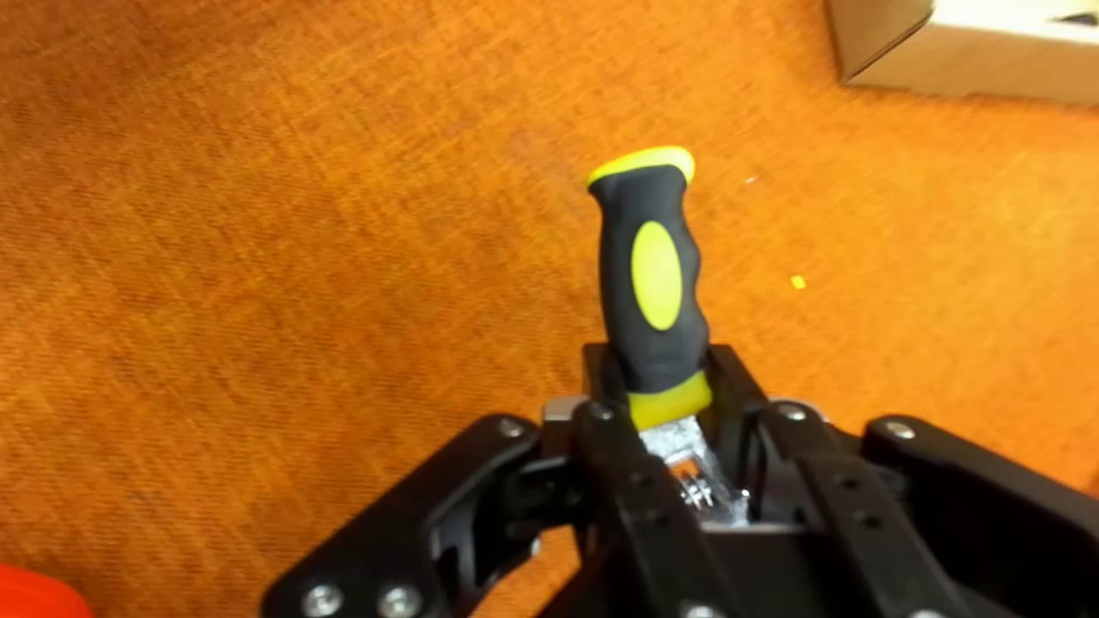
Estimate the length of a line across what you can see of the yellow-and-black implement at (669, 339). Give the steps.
Real size ≈ 2.7 cm
Edge pixels: (606, 350), (707, 334)
Size in pixels = √((707 - 606)² + (350 - 334)²) = 102 px
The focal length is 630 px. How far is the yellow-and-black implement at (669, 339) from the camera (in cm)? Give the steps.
Distance = focal length · real size / size in pixels = 630 · 2.7 / 102 = 16.7 cm
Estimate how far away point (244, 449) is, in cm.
21.6
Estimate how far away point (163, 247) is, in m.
0.220
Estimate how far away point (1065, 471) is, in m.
0.331
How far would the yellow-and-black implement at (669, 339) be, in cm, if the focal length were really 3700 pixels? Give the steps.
Distance = focal length · real size / size in pixels = 3700 · 2.7 / 102 = 97.9 cm
